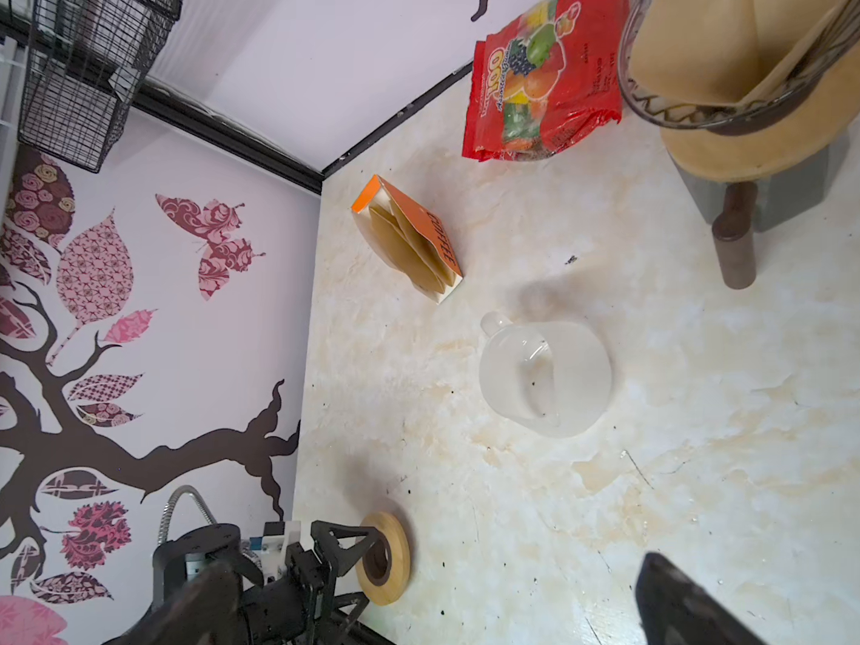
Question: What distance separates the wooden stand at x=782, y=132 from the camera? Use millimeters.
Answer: 215

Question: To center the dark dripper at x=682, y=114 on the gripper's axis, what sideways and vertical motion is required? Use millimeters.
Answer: right 125 / up 92

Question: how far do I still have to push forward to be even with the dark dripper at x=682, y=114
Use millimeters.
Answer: 164

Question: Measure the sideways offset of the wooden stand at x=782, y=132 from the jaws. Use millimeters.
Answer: right 188

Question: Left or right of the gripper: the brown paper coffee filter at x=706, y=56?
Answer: right

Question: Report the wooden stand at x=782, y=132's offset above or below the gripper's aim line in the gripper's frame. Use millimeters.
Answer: up 84

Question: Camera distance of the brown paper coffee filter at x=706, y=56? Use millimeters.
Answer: 225

